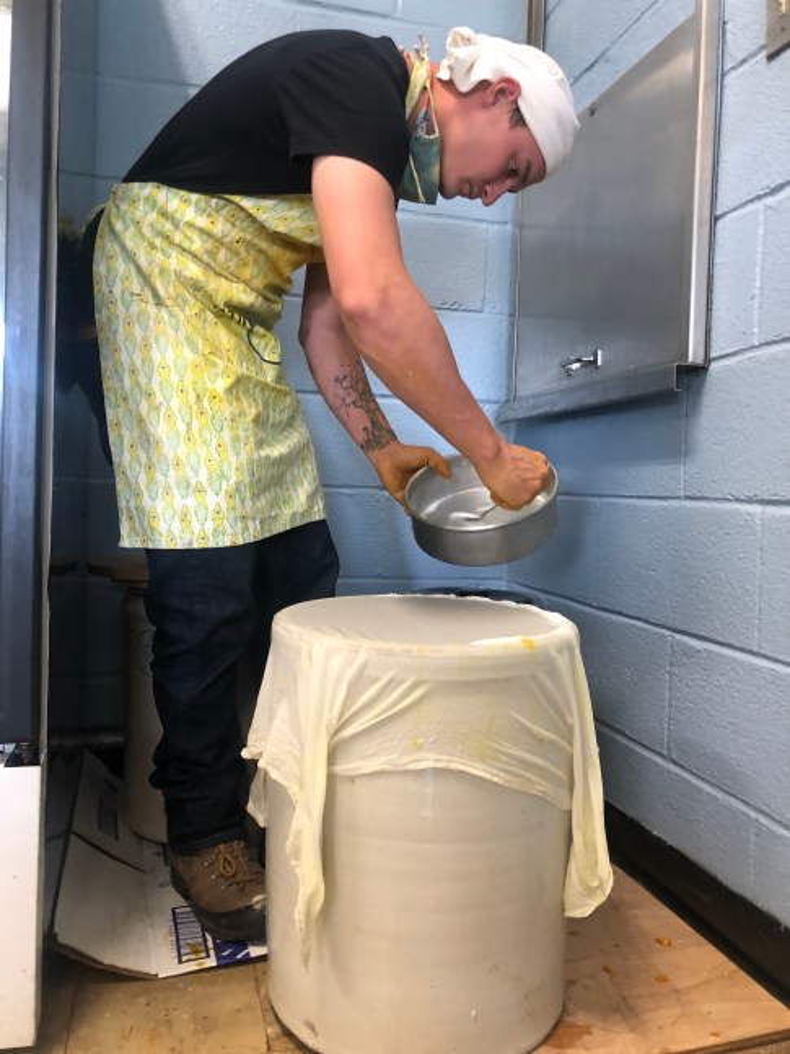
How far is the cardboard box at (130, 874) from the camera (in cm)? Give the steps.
Edge pixels: (86, 754), (265, 956)
Physical size ≈ 35.7 cm
Size in pixels = √((265 - 86)² + (956 - 754)²) = 270 px
Focal length ≈ 800 px
Distance = focal length · physical size / size in pixels = 800 · 35.7 / 270 = 105.8 cm
